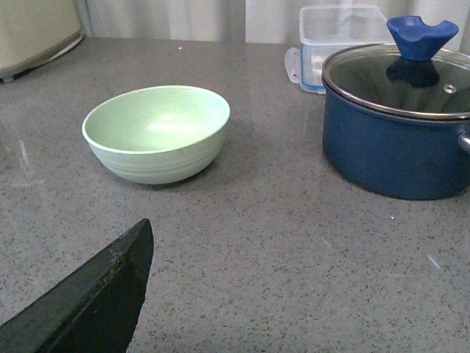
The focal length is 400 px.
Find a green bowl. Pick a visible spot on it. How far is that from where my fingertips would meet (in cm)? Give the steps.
Where the fingertips would meet: at (306, 230), depth ≈ 10.0 cm
Green bowl: at (157, 136), depth ≈ 41.9 cm
Forward = object depth - fingertip depth = 41.9 - 10.0 = 31.9 cm
Right of the fingertips ≈ -13.3 cm
Down from the fingertips ≈ -2.8 cm
Straight-line distance = √(forward² + right² + down²) = √(31.9² + (-13.3)² + (-2.8)²) = 34.7 cm
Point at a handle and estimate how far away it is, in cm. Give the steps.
Location: (418, 40)
Edges: (394, 38), (451, 38)
Size in the image = 451 - 394 = 57 px
Real size ≈ 4.6 cm
Depth = focal length × real size / size in the image = 400 × 4.6 / 57 = 32.3 cm
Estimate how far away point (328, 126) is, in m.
0.377
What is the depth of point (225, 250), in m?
0.296
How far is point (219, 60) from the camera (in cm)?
66.0
